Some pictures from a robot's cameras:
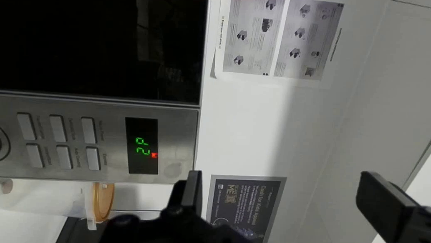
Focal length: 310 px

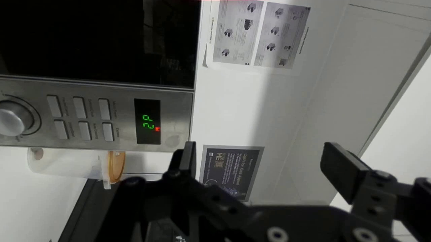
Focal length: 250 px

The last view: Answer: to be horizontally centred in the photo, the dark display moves right.
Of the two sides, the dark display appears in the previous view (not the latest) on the left.
